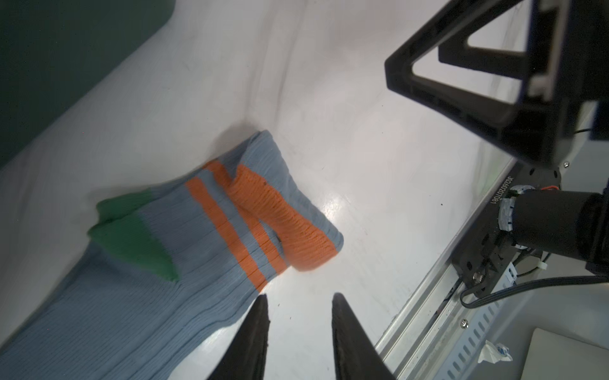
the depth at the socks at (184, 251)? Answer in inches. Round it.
6 inches

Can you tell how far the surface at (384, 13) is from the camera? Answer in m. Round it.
0.19 meters

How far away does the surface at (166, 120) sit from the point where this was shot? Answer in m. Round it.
0.14 meters

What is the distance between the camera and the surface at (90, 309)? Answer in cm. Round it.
13 centimeters

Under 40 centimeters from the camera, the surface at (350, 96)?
yep

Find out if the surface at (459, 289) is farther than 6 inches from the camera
yep

